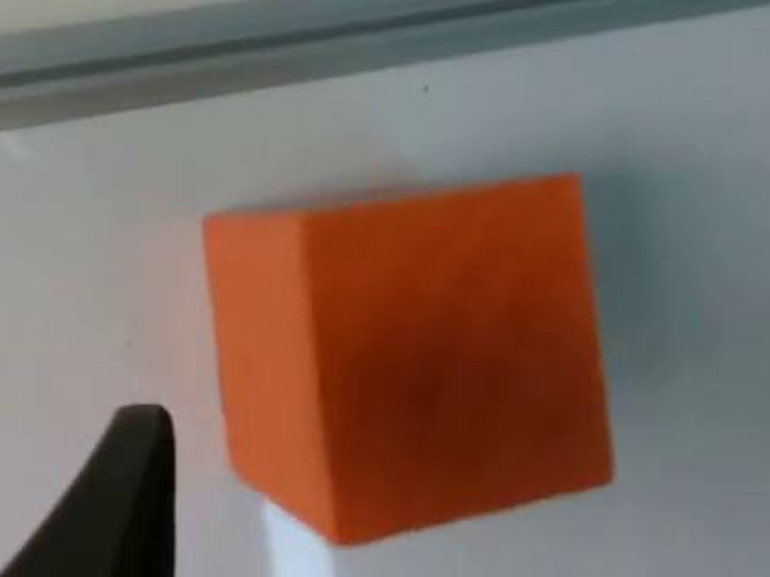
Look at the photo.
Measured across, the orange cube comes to 50 mm.
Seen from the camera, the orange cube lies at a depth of 171 mm.
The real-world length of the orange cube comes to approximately 71 mm.
